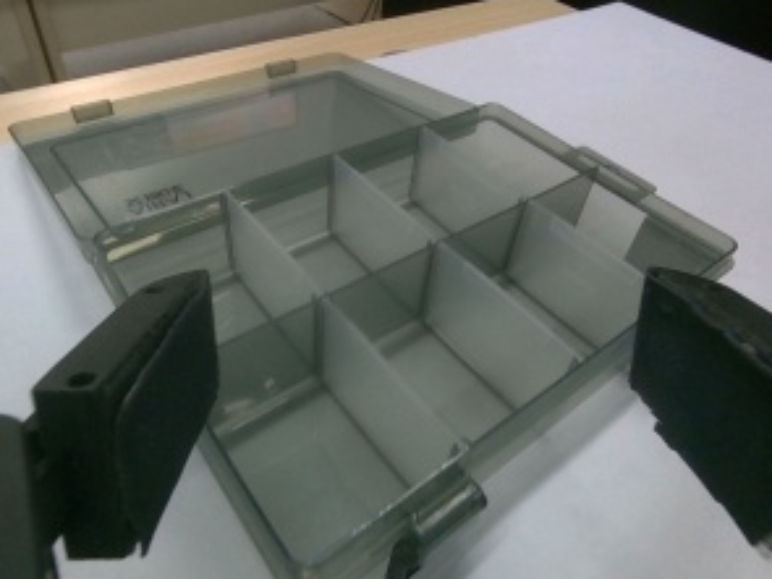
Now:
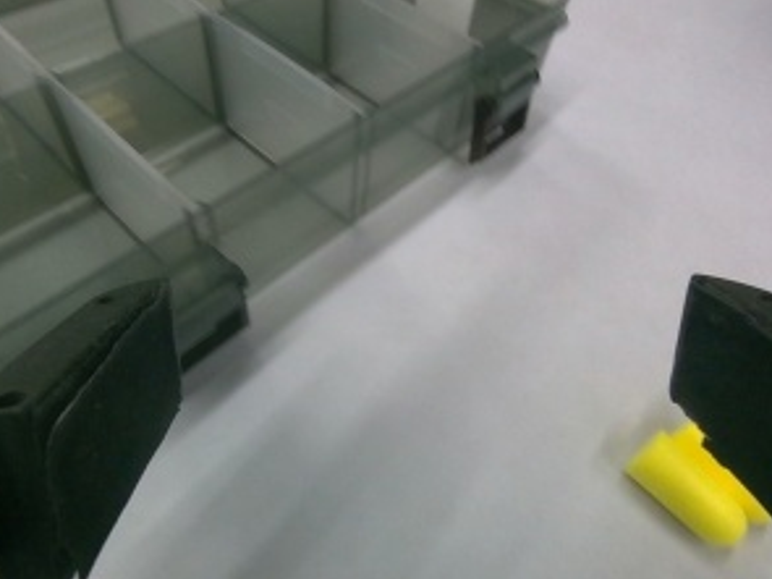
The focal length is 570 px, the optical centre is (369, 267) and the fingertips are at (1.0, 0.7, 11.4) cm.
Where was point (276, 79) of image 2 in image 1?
[490, 305]
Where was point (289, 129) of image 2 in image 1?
[492, 343]
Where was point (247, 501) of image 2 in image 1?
out of view
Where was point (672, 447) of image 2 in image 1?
out of view
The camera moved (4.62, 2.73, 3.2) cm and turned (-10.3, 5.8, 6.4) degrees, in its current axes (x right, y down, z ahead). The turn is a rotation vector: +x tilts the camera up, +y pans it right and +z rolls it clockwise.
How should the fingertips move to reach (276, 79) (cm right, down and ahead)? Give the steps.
Match in image 1: (490, 305)
Lens distortion: small
Corrected for the turn = (490, 305) rotated by (10.3, -5.8, -6.4) degrees = (429, 192)
Disparity in x = 429 - 276 = 153 px
Pixels from centre = 429 - 369 = 60 px
Depth = (focal length * move right - pixels from centre * move ahead) / disparity = (570 * 4.62 - 60 * 3.2) / 153 = (2633.4 - 192) / 153 = 2441.4 / 153 = 16.0 cm
Right of the camera = (x - centre x) * depth / focal length = (276 - 369) * 16.0 / 570 = -2.6 cm
Down from the camera = (y - centre y) * depth / focal length = (79 - 267) * 16.0 / 570 = -5.3 cm
Offset = (right, down, depth) - fingertips = (-2.6, -5.3, 16.0) - (1.0, 0.7, 11.4) = (-3.6, -6.0, 4.6) cm
Would closing now pinch that exact spot? no
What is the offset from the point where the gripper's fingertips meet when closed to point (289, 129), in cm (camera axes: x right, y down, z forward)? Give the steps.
Match in image 1: (492, 343)
Lens distortion: small
Corrected for the turn = (492, 343) rotated by (10.3, -5.8, -6.4) degrees = (434, 229)
Disparity in x = 434 - 289 = 145 px
Pixels from centre = 434 - 369 = 65 px
Depth = (focal length * move right - pixels from centre * move ahead) / disparity = (570 * 4.62 - 65 * 3.2) / 145 = (2633.4 - 208) / 145 = 2425.4 / 145 = 16.7 cm
Right of the camera = (x - centre x) * depth / focal length = (289 - 369) * 16.7 / 570 = -2.3 cm
Down from the camera = (y - centre y) * depth / focal length = (129 - 267) * 16.7 / 570 = -4.0 cm
Offset = (right, down, depth) - fingertips = (-2.3, -4.0, 16.7) - (1.0, 0.7, 11.4) = (-3.3, -4.7, 5.3) cm
Would closing now pinch that exact spot? no
